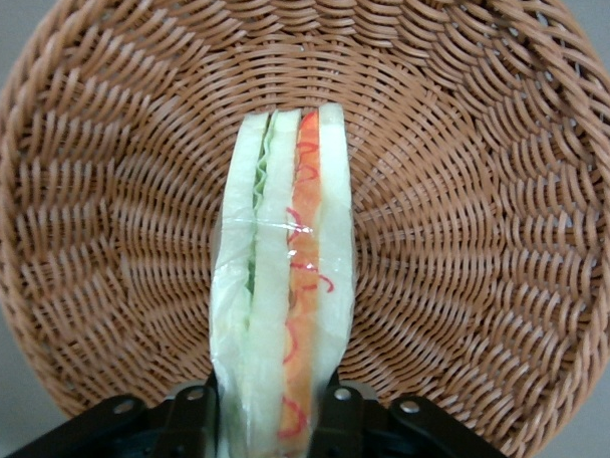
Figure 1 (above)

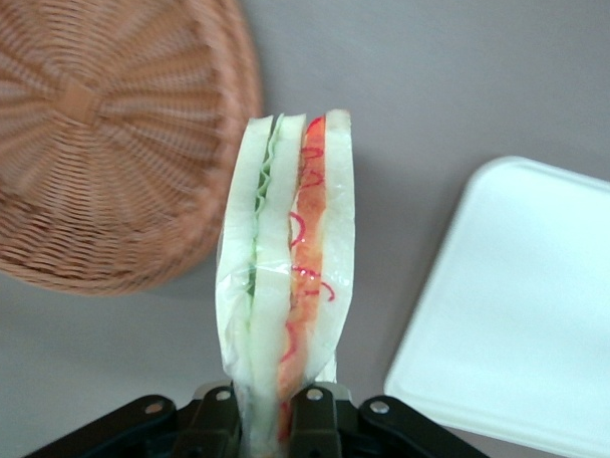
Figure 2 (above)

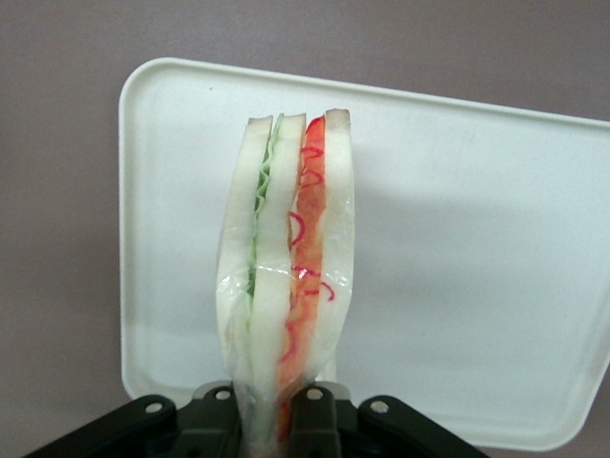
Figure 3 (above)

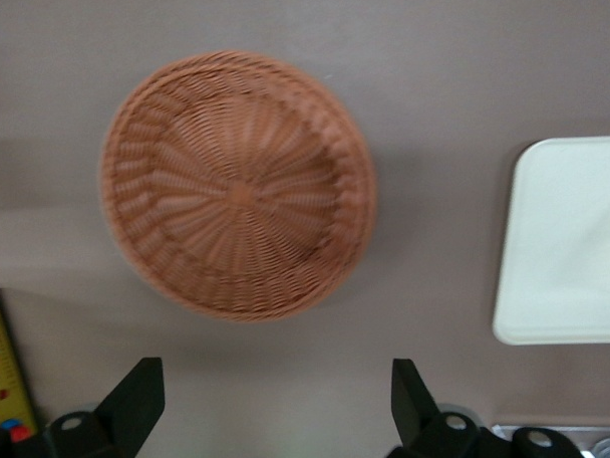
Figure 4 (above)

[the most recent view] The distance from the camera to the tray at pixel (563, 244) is 46.8 centimeters.
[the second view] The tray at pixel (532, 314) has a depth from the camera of 35.1 centimeters.
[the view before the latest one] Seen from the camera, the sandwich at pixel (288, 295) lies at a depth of 12.5 centimeters.
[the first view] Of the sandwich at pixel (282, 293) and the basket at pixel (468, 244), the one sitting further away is the basket.
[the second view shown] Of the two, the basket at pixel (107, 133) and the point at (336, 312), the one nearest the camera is the point at (336, 312).
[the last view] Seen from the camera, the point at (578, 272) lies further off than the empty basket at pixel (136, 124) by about 7.3 centimeters.
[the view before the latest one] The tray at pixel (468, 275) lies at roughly 29.0 centimeters from the camera.
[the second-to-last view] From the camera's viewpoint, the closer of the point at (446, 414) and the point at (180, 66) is the point at (180, 66).
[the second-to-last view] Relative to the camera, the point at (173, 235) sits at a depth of 28.4 centimeters.
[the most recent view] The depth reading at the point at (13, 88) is 44.3 centimeters.
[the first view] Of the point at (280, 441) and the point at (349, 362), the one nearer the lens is the point at (280, 441).
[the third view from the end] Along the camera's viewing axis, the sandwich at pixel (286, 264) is 12.8 centimeters out.
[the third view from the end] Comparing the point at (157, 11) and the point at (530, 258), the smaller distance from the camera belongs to the point at (157, 11).
